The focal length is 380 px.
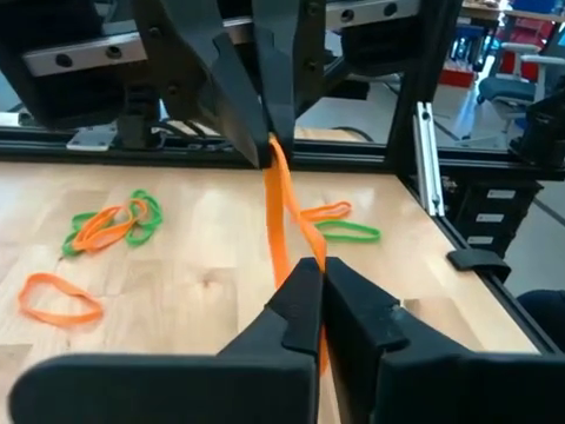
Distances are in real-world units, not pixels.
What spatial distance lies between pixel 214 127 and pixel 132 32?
54mm

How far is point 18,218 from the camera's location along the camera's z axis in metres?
0.375

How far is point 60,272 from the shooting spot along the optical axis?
1.038ft

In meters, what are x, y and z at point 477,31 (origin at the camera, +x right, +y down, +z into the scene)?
(2.224, -2.064, 4.323)

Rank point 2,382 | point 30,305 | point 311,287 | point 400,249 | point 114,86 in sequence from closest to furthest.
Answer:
point 311,287
point 114,86
point 2,382
point 30,305
point 400,249

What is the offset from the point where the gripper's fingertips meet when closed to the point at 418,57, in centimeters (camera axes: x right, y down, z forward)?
(5.6, -9.6, 7.8)

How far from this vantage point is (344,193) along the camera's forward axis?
1.580 feet

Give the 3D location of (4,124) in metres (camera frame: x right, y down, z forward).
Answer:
(-0.403, -0.127, 0.549)

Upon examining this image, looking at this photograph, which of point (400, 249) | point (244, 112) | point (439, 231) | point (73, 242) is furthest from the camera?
point (439, 231)

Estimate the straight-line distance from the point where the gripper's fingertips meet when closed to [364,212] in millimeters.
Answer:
350

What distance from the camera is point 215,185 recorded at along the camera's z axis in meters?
0.469

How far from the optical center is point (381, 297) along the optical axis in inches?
3.11

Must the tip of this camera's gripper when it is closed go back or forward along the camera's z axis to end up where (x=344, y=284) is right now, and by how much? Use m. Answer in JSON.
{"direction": "back", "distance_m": 0.024}

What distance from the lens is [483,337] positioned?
0.298 metres

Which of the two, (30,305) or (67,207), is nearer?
(30,305)

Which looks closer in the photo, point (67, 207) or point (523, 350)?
point (523, 350)

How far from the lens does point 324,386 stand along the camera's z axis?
24.9 centimetres

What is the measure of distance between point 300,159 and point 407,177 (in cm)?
15.0

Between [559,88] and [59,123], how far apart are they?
2.024 ft

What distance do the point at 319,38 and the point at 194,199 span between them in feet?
1.012

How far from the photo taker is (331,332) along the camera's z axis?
3.47 inches

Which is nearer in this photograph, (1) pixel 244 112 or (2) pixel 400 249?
(1) pixel 244 112

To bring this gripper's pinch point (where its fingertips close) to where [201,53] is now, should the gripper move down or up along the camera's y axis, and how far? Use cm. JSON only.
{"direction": "up", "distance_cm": 7.3}

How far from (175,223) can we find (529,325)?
0.336 metres

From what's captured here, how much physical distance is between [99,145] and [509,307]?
0.488m

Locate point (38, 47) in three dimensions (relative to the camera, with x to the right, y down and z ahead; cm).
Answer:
(-9.9, -6.6, 15.4)

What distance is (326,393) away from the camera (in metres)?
0.244
